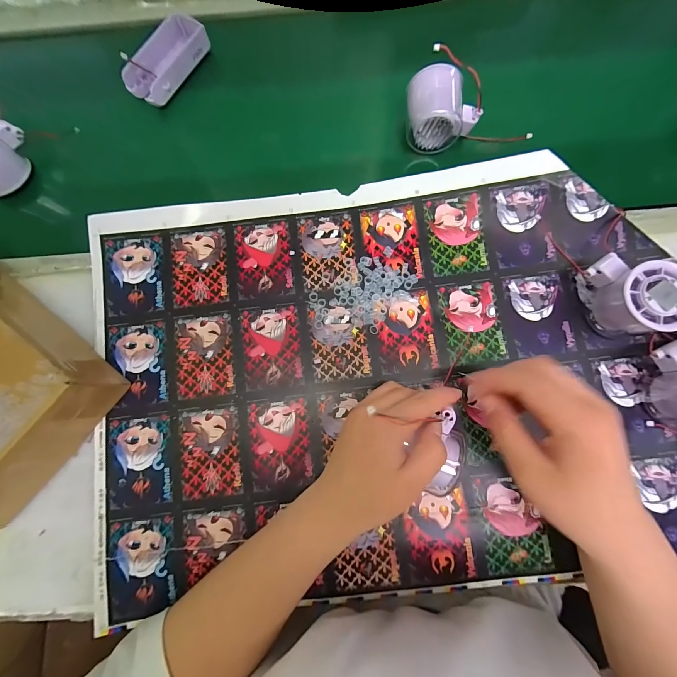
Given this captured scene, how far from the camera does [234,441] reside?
293 mm

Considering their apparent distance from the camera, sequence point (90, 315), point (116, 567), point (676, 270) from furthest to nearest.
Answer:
point (90, 315), point (116, 567), point (676, 270)

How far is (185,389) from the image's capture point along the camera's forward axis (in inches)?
11.85

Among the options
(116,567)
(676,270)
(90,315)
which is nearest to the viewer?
(676,270)

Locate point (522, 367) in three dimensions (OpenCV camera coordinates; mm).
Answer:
(130, 21, 217)

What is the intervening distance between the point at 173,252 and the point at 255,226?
0.090 meters

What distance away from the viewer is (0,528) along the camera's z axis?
285 millimetres

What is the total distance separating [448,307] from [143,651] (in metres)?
0.370

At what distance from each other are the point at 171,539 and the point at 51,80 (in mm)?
755

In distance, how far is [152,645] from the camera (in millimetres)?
226

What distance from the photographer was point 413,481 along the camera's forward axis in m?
0.217

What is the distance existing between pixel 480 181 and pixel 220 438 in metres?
0.364

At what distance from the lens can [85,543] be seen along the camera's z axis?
0.931ft

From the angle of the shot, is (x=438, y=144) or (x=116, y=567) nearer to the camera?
(x=116, y=567)

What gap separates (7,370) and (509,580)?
0.621m

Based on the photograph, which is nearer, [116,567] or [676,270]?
[676,270]

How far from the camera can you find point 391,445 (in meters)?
0.215

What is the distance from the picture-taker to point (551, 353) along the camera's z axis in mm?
298

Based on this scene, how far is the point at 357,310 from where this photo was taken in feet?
1.009

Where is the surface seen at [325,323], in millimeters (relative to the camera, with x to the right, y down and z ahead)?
(-14, -15, 309)

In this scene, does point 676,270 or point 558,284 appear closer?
point 676,270

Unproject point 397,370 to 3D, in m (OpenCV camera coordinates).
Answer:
(0.058, 0.031, 0.302)

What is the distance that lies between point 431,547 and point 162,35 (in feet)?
2.055
